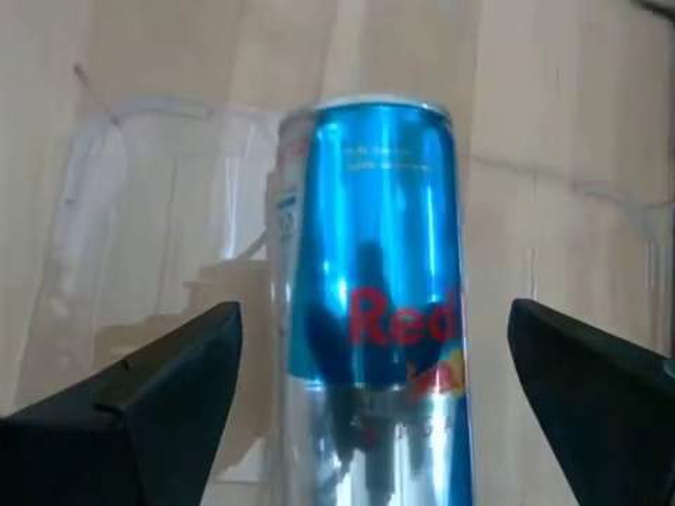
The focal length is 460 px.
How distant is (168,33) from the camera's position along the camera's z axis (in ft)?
0.51

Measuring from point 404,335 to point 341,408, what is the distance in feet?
0.07

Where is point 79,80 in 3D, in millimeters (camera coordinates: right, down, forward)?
(-85, -57, 149)

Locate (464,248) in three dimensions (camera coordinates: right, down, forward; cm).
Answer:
(4.7, -0.2, 16.8)

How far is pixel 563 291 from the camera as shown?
0.17 metres

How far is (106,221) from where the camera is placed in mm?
145

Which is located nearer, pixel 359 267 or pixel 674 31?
pixel 359 267

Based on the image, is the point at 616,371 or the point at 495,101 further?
the point at 495,101

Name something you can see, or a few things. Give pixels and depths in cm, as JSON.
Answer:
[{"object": "blue can", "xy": [371, 281], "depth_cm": 9.6}]

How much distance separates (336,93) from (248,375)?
0.338 feet

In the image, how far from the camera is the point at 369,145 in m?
0.10

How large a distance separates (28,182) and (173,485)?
11.6 cm

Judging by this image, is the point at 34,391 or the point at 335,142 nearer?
the point at 335,142

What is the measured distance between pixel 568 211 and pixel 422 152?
104 mm

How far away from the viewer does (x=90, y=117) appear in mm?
148

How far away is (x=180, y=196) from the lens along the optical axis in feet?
0.49

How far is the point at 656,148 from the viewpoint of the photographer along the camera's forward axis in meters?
0.19

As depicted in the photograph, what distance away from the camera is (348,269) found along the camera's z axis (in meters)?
0.10
